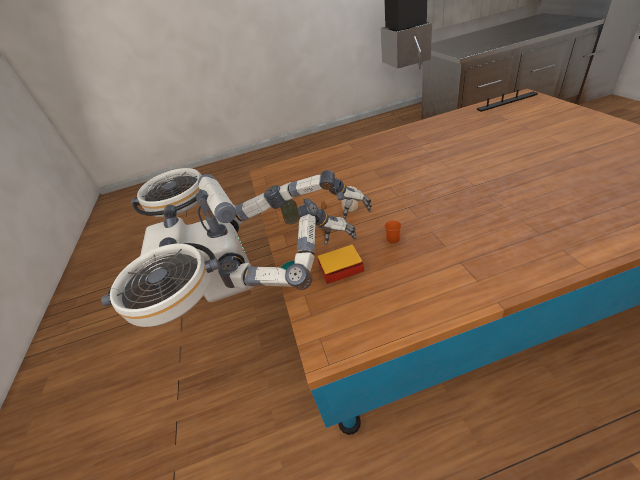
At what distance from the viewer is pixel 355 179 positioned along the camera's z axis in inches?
91.73

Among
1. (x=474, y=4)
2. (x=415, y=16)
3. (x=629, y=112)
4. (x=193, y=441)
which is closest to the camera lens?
(x=193, y=441)

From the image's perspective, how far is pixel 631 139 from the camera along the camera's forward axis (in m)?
2.12

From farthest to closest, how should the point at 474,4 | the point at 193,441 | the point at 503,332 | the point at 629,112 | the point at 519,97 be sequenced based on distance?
the point at 474,4, the point at 629,112, the point at 519,97, the point at 193,441, the point at 503,332

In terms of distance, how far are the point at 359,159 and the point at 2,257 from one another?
307.1 centimetres

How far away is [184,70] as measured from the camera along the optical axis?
4.18 meters

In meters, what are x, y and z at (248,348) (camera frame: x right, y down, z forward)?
(-0.513, 0.779, 2.377)

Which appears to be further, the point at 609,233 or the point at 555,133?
the point at 555,133

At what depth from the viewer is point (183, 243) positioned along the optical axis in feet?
3.82

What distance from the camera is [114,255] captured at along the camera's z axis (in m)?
3.53

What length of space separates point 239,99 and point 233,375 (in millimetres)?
3710

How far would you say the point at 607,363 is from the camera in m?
1.89

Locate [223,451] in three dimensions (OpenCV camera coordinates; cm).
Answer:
(-55.1, 120.7, 189.0)

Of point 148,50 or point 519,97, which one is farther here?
point 148,50

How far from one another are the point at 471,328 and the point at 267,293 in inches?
68.22

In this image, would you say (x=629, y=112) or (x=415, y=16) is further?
(x=629, y=112)

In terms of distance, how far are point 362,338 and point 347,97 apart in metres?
4.40

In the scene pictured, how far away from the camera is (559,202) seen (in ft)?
5.89

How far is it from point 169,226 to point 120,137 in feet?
12.98

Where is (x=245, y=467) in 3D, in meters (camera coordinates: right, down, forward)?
(-0.407, 1.243, 1.810)

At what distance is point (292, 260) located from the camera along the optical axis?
1811mm

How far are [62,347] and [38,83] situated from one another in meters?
3.16

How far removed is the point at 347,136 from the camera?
15.661 feet
